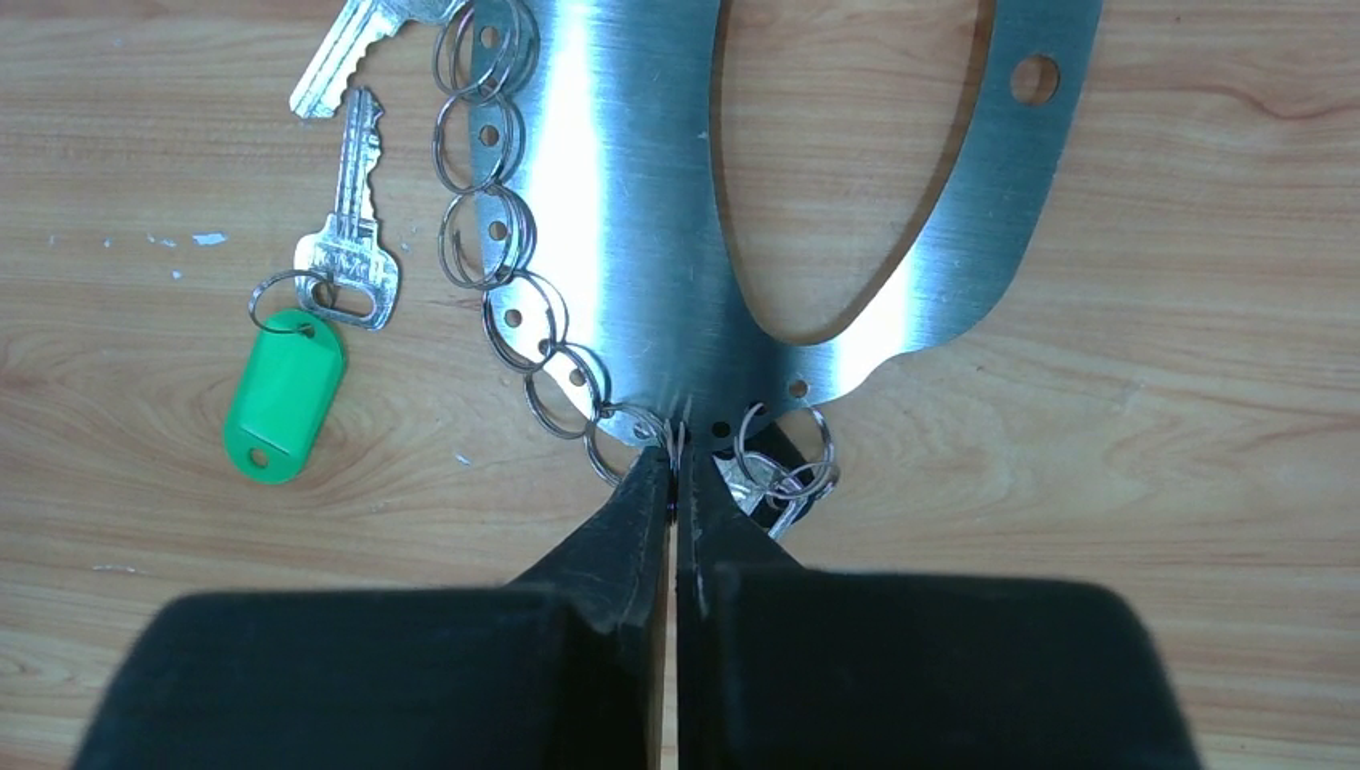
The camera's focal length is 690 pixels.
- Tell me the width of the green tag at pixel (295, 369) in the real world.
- 22 millimetres
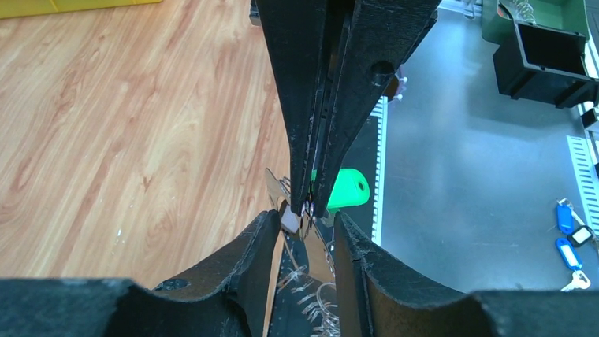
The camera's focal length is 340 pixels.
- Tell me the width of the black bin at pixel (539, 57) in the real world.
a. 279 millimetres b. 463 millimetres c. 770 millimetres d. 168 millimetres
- d
